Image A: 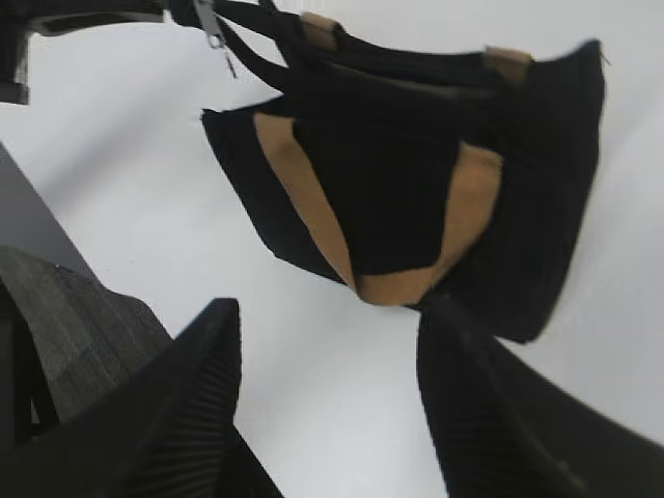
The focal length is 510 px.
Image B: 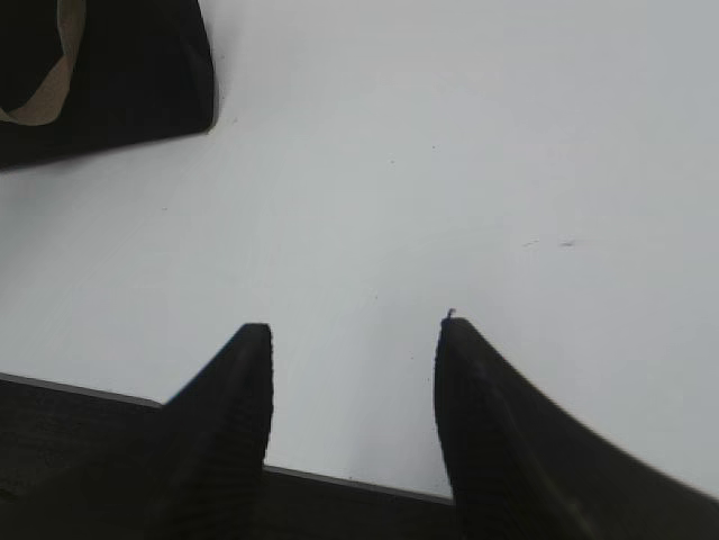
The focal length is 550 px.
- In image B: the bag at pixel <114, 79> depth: 15.5 inches
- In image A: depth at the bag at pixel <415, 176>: 12.3 inches
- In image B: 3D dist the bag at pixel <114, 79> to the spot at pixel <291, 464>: 11.4 inches
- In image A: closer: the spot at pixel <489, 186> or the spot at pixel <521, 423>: The spot at pixel <521, 423>
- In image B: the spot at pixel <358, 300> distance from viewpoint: 14.2 inches
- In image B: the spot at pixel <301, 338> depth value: 13.6 inches
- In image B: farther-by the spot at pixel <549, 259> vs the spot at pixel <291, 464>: 2.9 inches
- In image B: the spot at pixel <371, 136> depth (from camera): 17.4 inches
